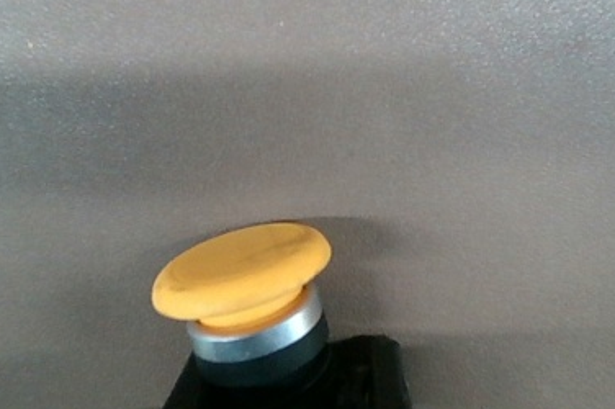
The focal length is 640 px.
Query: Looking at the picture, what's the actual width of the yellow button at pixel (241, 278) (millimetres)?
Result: 37 millimetres.
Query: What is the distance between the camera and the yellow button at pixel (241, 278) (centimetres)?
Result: 12.7 centimetres.
